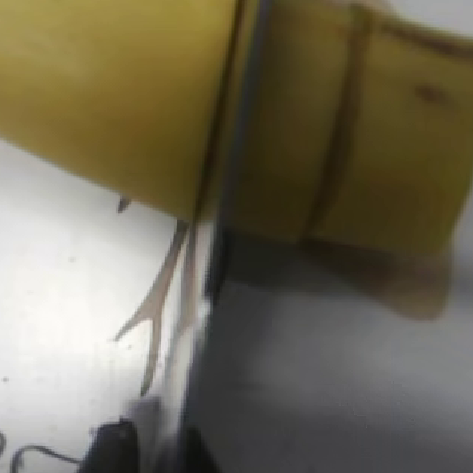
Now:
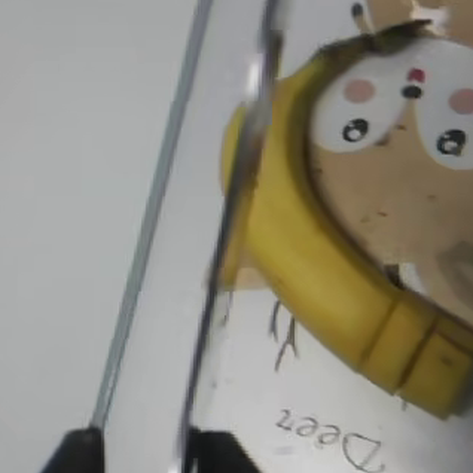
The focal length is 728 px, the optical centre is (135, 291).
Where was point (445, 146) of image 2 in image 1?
out of view
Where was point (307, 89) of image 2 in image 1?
out of view
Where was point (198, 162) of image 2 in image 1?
out of view
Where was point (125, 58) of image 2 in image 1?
out of view
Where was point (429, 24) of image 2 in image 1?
out of view
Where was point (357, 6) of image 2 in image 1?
out of view
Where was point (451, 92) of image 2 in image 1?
out of view
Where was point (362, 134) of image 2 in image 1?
out of view
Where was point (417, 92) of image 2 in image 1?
out of view
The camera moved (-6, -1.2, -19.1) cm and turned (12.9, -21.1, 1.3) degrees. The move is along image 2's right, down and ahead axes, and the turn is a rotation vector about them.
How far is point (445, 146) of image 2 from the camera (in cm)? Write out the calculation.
Same point in image 1: out of view, so can't triangulate
Depth by eye ≈ 29.5 cm
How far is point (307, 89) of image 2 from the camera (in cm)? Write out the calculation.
Same point in image 1: out of view, so can't triangulate
Depth by eye ≈ 32.0 cm
